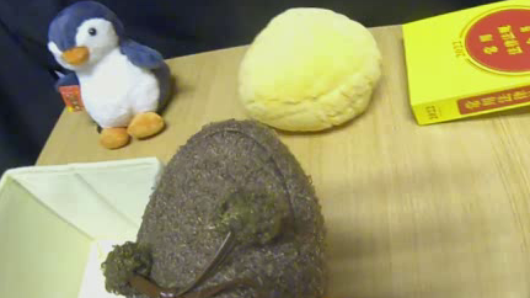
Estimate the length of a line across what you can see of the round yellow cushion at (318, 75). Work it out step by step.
True size ~ 15.3 cm
Endpoints: (249, 45), (370, 99)
Apparent size = sqrt((370 - 249)**2 + (99 - 45)**2) = 133 px
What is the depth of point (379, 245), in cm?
37.4
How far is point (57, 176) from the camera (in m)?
0.30
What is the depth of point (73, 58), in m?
0.44
